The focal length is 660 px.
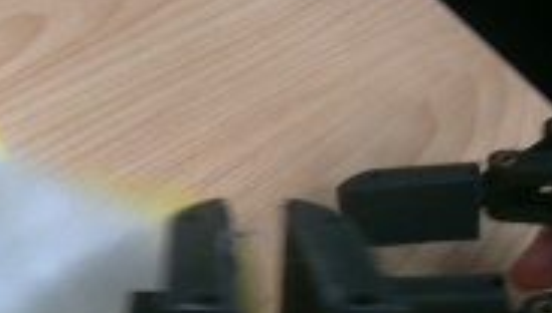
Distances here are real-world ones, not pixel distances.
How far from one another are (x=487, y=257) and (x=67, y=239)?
0.506 feet

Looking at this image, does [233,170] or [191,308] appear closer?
[191,308]

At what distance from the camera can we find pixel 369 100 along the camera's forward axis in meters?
0.27

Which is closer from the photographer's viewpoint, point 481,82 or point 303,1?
point 303,1

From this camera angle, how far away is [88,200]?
16.8 cm

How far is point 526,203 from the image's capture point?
0.19m

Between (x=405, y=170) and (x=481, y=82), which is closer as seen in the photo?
(x=405, y=170)

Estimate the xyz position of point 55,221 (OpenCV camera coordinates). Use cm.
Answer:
(-5.5, 1.6, 15.8)

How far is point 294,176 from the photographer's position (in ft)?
0.71

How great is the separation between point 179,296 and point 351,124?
0.18m

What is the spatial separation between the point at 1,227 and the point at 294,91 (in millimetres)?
128

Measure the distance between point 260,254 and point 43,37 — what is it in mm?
93

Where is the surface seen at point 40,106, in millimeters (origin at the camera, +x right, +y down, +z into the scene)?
(-66, -14, 180)

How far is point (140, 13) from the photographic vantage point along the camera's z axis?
0.23 metres

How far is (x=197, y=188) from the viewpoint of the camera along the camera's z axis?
191mm

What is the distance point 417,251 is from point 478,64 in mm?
151

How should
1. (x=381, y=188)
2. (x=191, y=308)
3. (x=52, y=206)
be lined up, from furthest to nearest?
1. (x=381, y=188)
2. (x=52, y=206)
3. (x=191, y=308)

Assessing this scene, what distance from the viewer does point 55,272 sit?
0.15 metres

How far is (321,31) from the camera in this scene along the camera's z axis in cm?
28.6

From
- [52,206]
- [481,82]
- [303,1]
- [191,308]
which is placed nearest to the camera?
[191,308]

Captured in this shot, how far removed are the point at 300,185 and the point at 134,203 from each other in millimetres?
62

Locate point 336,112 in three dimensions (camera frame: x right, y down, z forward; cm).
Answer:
(2.1, -1.6, 25.4)

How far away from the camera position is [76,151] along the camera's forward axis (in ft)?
0.58
